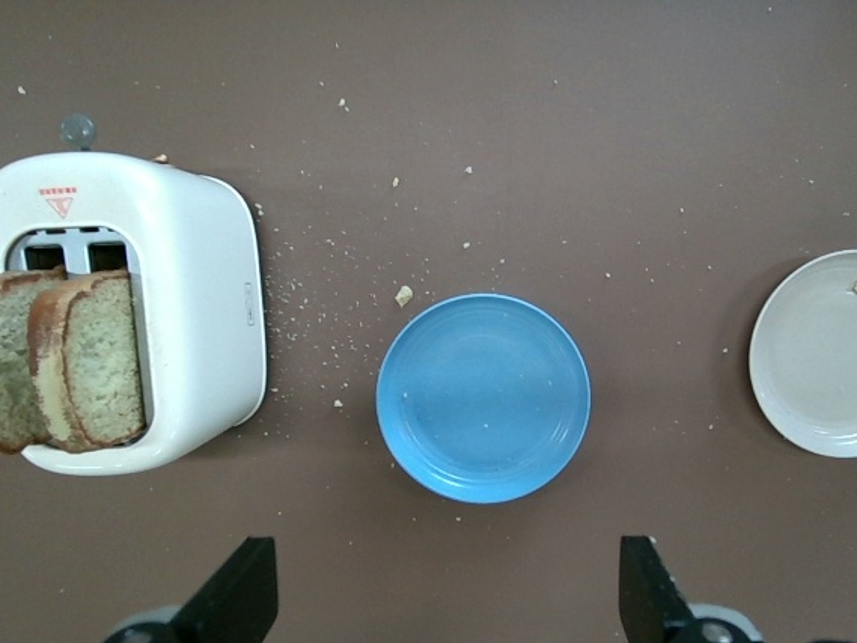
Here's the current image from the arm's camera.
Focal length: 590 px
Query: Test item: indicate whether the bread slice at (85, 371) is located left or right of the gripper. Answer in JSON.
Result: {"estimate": "left"}
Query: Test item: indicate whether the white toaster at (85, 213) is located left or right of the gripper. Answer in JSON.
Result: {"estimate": "left"}
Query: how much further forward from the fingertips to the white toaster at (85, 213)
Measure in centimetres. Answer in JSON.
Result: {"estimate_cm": 23}
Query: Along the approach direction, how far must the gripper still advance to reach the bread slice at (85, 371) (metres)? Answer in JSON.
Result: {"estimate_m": 0.18}
